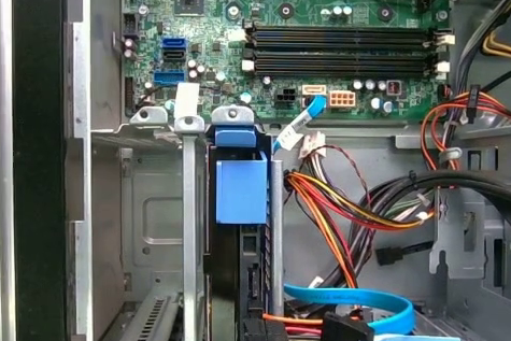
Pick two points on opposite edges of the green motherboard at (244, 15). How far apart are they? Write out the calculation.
Physical span: about 24.3 cm
Edges: (124, 15), (449, 15)
Span in pixels = 449 - 124 = 325 px
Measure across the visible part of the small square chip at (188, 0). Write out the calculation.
Physical span: about 2.1 cm
Edges: (174, 0), (203, 0)
Span in pixels = 203 - 174 = 29 px
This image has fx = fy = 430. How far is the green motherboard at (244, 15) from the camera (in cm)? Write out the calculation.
Distance from the camera = focal length * physical span / span in pixels = 430 * 24.3 / 325 = 32.2 cm
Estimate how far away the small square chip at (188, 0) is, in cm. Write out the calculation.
Distance from the camera = focal length * physical span / span in pixels = 430 * 2.1 / 29 = 31.1 cm
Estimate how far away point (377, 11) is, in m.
0.321
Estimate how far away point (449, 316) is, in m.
0.325
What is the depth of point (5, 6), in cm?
32.5
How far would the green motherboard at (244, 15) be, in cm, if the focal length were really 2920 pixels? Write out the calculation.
Distance from the camera = focal length * physical span / span in pixels = 2920 * 24.3 / 325 = 218.3 cm
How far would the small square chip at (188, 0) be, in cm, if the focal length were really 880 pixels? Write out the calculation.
Distance from the camera = focal length * physical span / span in pixels = 880 * 2.1 / 29 = 63.7 cm
